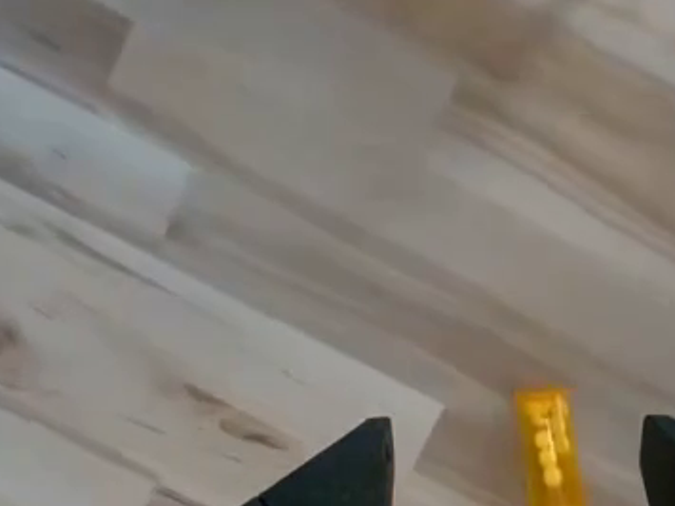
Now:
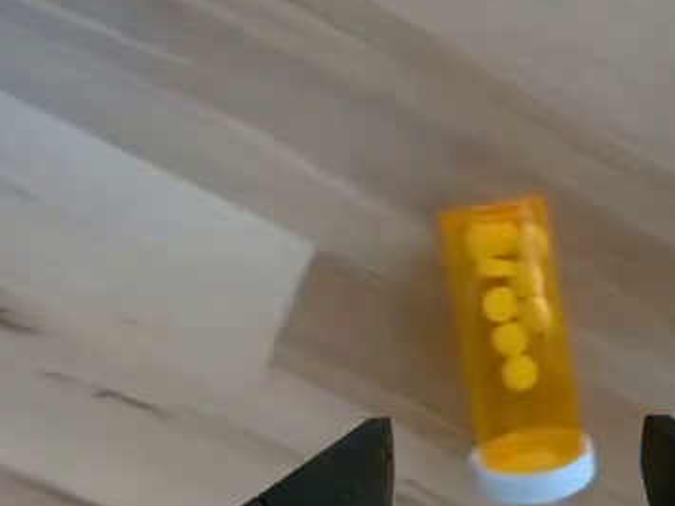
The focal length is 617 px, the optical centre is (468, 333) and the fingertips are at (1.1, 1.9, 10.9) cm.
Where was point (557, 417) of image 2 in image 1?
[573, 500]
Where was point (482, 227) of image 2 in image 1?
[534, 400]
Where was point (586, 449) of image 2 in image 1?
out of view
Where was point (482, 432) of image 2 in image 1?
out of view
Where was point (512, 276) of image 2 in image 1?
[548, 425]
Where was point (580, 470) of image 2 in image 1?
out of view
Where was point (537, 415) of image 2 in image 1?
[562, 499]
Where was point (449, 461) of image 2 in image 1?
out of view
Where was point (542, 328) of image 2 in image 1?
[564, 452]
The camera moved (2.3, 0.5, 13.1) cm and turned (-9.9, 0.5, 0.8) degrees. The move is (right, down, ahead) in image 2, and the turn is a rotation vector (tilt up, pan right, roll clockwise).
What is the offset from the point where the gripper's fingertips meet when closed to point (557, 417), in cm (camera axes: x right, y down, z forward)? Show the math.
Same point in image 1: (573, 500)
Lens distortion: small
Without the rotation = (573, 500) rotated by (9.9, -0.5, -0.8) degrees = (566, 388)
Parallax in y = 388 - 417 = -29 px
Pixels from centre = 388 - 333 = 55 px
Depth = (focal length × move down - pixels from centre × move ahead) / parallax = (617 × 0.5 - 55 × 13.1) / (-29) = (308.5 - 720.5) / (-29) = -412 / (-29) = 14.2 cm
Right of the camera = (x - centre x) × depth / focal length = (557 - 468) × 14.2 / 617 = 2.0 cm
Down from the camera = (y - centre y) × depth / focal length = (417 - 333) × 14.2 / 617 = 1.9 cm
Offset = (right, down, depth) - fingertips = (2.0, 1.9, 14.2) - (1.1, 1.9, 10.9) = (0.9, 0.0, 3.3) cm
Between the fingers? no
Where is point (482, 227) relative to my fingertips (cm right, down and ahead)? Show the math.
Same point in image 1: (534, 400)
Lens distortion: small
Without the rotation = (534, 400) rotated by (9.9, -0.5, -0.8) degrees = (528, 292)
Parallax in y = 292 - 227 = 65 px
Pixels from centre = 292 - 333 = -41 px
Depth = (focal length × move down - pixels from centre × move ahead) / parallax = (617 × 0.5 - (-41) × 13.1) / 65 = (308.5 - (-537.1)) / 65 = 845.6 / 65 = 13.0 cm
Right of the camera = (x - centre x) × depth / focal length = (482 - 468) × 13.0 / 617 = 0.3 cm
Down from the camera = (y - centre y) × depth / focal length = (227 - 333) × 13.0 / 617 = -2.2 cm
Offset = (right, down, depth) - fingertips = (0.3, -2.2, 13.0) - (1.1, 1.9, 10.9) = (-0.8, -4.1, 2.1) cm
Between the fingers? no
